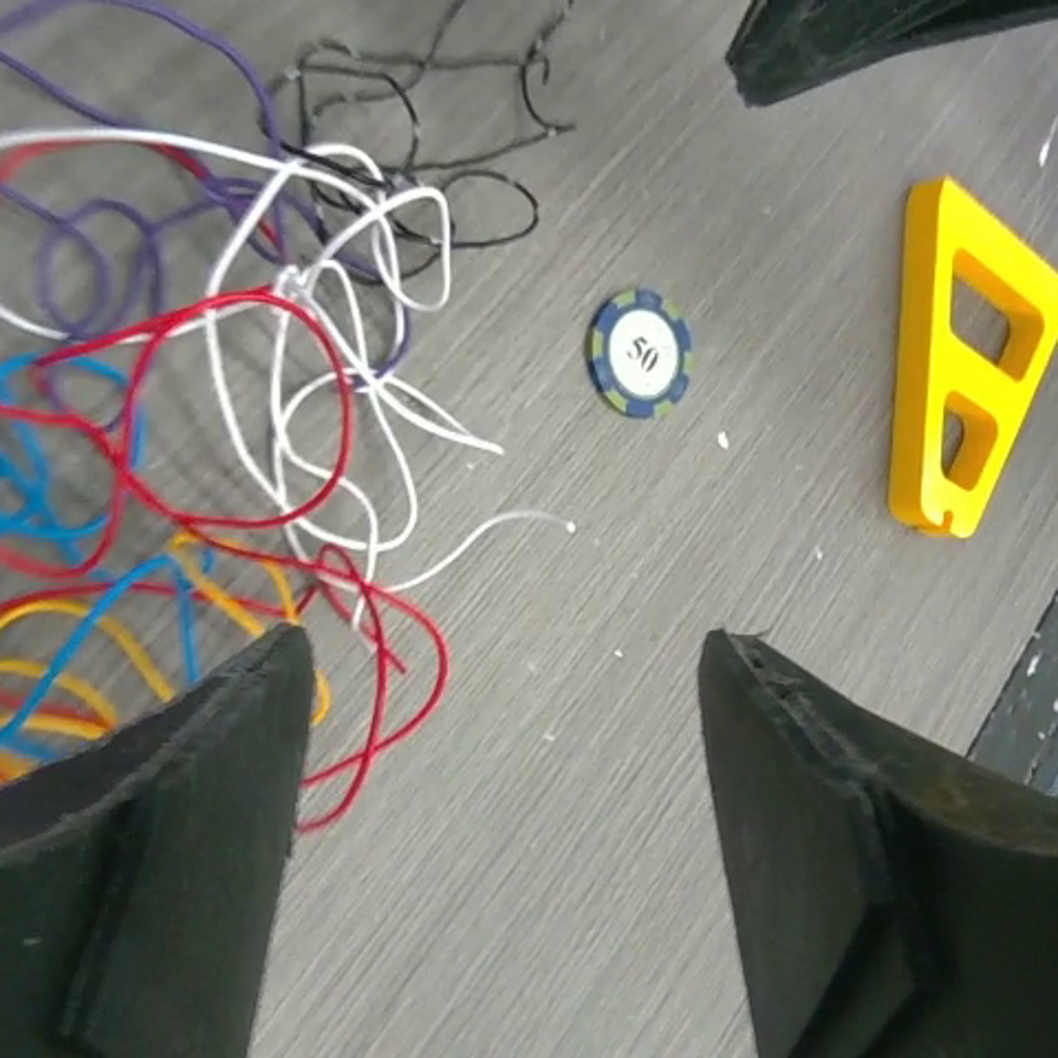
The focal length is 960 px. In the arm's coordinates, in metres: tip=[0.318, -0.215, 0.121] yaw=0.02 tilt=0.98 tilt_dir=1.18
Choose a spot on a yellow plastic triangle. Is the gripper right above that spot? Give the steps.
Yellow plastic triangle: pixel (955, 243)
Where the gripper would land: (297, 599)
Offset right in the picture ~ 0.248 m
Offset up in the picture ~ 0.126 m
Picture right, in the arm's axes = (cos(yaw), sin(yaw)) = (cos(0.02), sin(0.02)) = (1.000, 0.020)
Picture up, in the arm's axes = (-sin(yaw), cos(yaw)) = (-0.020, 1.000)
Move = offset right * picture right + offset up * picture up = 0.248 * (1.000, 0.020) + 0.126 * (-0.020, 1.000) = (0.245, 0.131) m
New position = tip + move = (0.318, -0.215) + (0.245, 0.131) = (0.563, -0.084) m
Length of the move = sqrt(0.245**2 + 0.131**2) = 0.278 m
Lined up (within 0.02 m)? 0.278 >= 0.02, so no
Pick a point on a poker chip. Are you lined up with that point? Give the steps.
Poker chip: pixel (638, 331)
Where the gripper would land: (297, 599)
Offset right in the picture ~ 0.107 m
Offset up in the picture ~ 0.080 m
Picture right, in the arm's axes = (cos(yaw), sin(yaw)) = (cos(0.02), sin(0.02)) = (1.000, 0.020)
Picture up, in the arm's axes = (-sin(yaw), cos(yaw)) = (-0.020, 1.000)
Move = offset right * picture right + offset up * picture up = 0.107 * (1.000, 0.020) + 0.080 * (-0.020, 1.000) = (0.105, 0.082) m
New position = tip + move = (0.318, -0.215) + (0.105, 0.082) = (0.423, -0.133) m
Length of the move = sqrt(0.105**2 + 0.082**2) = 0.133 m
Lined up (within 0.02 m)? 0.133 >= 0.02, so no
